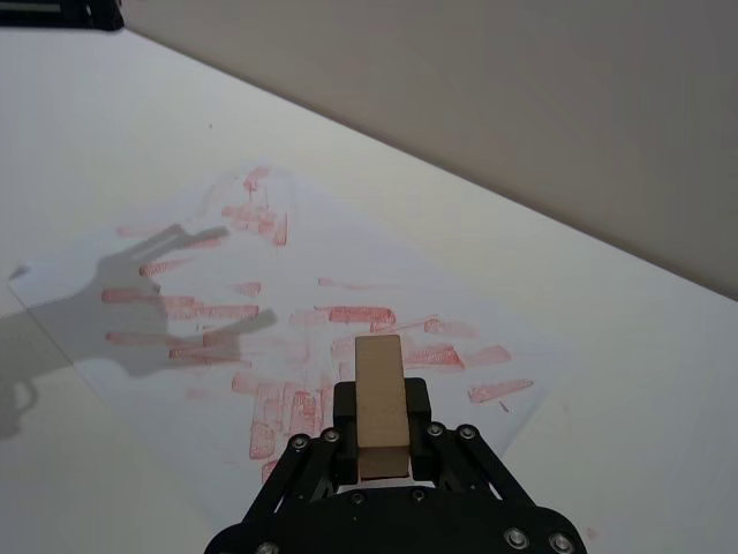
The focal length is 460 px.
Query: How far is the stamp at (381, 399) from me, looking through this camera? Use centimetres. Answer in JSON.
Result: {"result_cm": 15.7}
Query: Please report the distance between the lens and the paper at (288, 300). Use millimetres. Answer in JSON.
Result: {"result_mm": 297}
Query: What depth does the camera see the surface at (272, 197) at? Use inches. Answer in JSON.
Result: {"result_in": 14.1}
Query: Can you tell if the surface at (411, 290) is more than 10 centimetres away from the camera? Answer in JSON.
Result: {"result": true}
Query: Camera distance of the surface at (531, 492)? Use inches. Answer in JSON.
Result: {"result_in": 9.4}
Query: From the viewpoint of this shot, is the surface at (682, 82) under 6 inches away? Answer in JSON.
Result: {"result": false}
